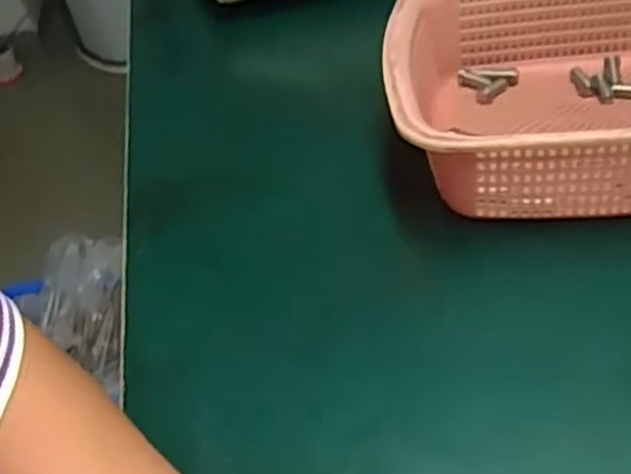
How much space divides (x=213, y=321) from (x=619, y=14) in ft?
1.183

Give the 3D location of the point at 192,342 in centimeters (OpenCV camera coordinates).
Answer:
(-6.1, 5.4, 39.5)

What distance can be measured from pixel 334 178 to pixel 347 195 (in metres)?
0.031

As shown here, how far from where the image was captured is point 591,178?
0.394 metres

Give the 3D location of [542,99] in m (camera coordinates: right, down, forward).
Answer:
(0.168, -0.100, 0.547)

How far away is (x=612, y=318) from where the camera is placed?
375mm

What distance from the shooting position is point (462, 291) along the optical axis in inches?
15.71

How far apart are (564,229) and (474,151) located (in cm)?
8.5

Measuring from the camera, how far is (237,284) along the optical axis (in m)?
0.434

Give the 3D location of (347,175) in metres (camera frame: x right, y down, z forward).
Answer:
(0.023, -0.041, 0.513)

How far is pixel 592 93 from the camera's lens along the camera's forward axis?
52.6 cm

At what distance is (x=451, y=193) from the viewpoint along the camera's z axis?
427 millimetres

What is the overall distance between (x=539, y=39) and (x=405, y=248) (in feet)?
0.730

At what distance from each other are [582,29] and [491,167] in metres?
0.211

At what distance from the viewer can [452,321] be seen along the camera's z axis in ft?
1.261

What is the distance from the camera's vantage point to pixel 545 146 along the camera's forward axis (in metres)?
0.377

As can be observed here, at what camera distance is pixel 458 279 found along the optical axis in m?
0.407
